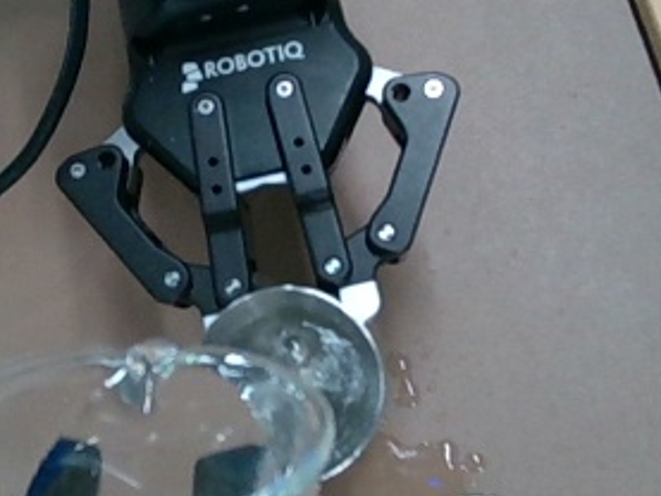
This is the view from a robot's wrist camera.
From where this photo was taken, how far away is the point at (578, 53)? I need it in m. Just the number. 0.40
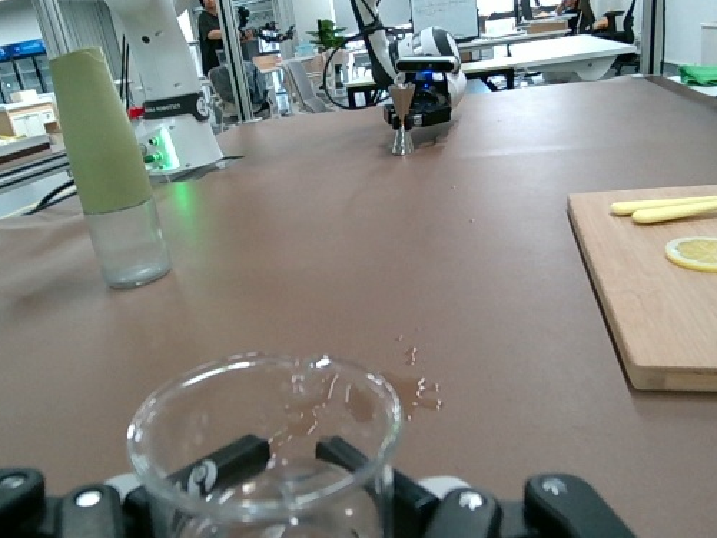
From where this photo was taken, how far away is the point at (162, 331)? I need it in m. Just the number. 0.46
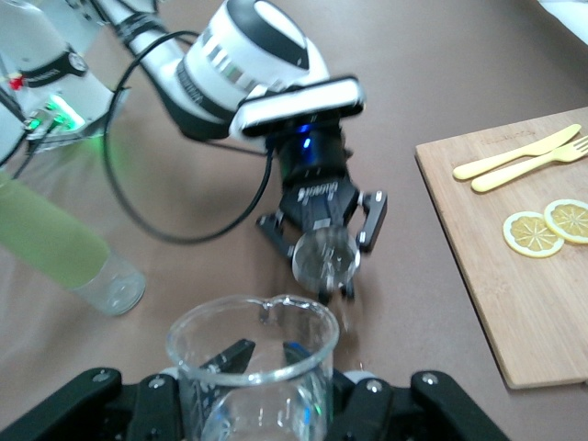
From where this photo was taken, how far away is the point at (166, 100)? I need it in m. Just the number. 0.39
